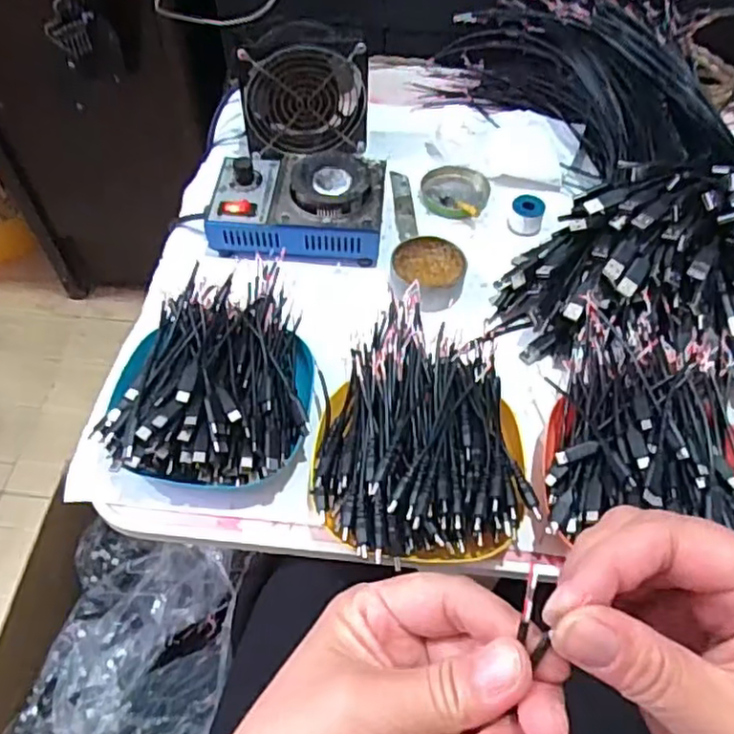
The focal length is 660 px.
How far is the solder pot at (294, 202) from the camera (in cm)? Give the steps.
Edge pixels: (204, 210), (381, 224)
Actual size: about 15.8 cm
Size in pixels = sqrt((381 - 204)^2 + (224 - 210)^2) = 178 px
Depth = focal length * actual size / size in pixels = 660 * 15.8 / 178 = 58.6 cm
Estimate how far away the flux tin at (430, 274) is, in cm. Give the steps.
Edge pixels: (390, 274), (466, 274)
Actual size: about 6.5 cm
Size in pixels = 466 - 390 = 76 px
Depth = focal length * actual size / size in pixels = 660 * 6.5 / 76 = 56.4 cm
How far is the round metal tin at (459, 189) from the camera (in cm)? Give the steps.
Edge pixels: (419, 191), (490, 191)
Actual size: about 6.9 cm
Size in pixels = 490 - 419 = 71 px
Depth = focal length * actual size / size in pixels = 660 * 6.9 / 71 = 64.1 cm
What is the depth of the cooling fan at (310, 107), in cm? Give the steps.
Edge pixels: (242, 100), (367, 100)
Actual size: about 11.9 cm
Size in pixels = 367 - 242 = 125 px
Depth = focal length * actual size / size in pixels = 660 * 11.9 / 125 = 62.8 cm
